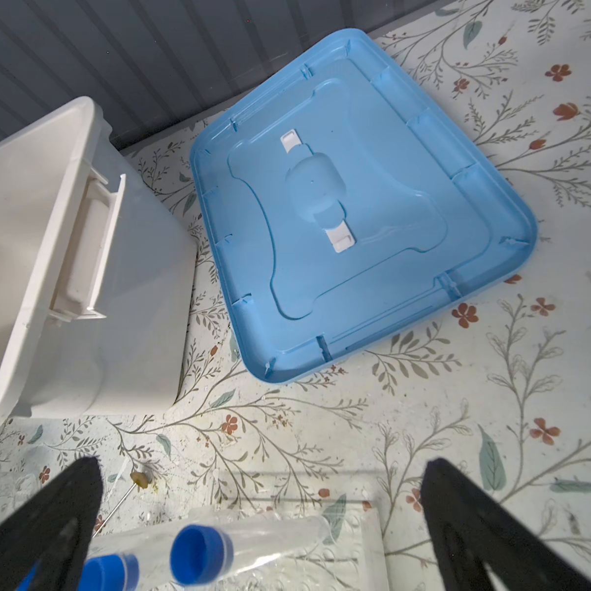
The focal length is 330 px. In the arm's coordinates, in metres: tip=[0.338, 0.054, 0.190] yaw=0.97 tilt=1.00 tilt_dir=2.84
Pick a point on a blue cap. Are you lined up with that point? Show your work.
Blue cap: pixel (202, 548)
Where the gripper would land, going straight down: (363, 469)
Offset right in the picture ≈ -0.027 m
Offset up in the picture ≈ -0.020 m
Picture right, in the arm's axes = (cos(yaw), sin(yaw)) = (cos(0.97), sin(0.97)) = (0.565, 0.825)
Picture up, in the arm's axes = (-sin(yaw), cos(yaw)) = (-0.825, 0.565)
Move = offset right * picture right + offset up * picture up = -0.027 * (0.565, 0.825) + (-0.020) * (-0.825, 0.565) = (0.001, -0.034) m
Target = tip + move = (0.338, 0.054) + (0.001, -0.034) = (0.339, 0.020) m
Length of the move = sqrt(0.001^2 + (-0.034)^2) = 0.034 m
Lined up (within 0.02 m)? 0.034 >= 0.02, so no
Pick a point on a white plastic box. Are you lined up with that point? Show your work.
White plastic box: pixel (57, 259)
Where the gripper would land, going straight down: (363, 469)
Offset right in the picture ≈ -0.135 m
Offset up in the picture ≈ 0.107 m
Picture right, in the arm's axes = (cos(yaw), sin(yaw)) = (cos(0.97), sin(0.97)) = (0.565, 0.825)
Picture up, in the arm's axes = (-sin(yaw), cos(yaw)) = (-0.825, 0.565)
Move = offset right * picture right + offset up * picture up = -0.135 * (0.565, 0.825) + 0.107 * (-0.825, 0.565) = (-0.165, -0.051) m
Target = tip + move = (0.338, 0.054) + (-0.165, -0.051) = (0.173, 0.003) m
Length of the move = sqrt((-0.165)^2 + (-0.051)^2) = 0.173 m
Lined up (within 0.02 m)? 0.173 >= 0.02, so no
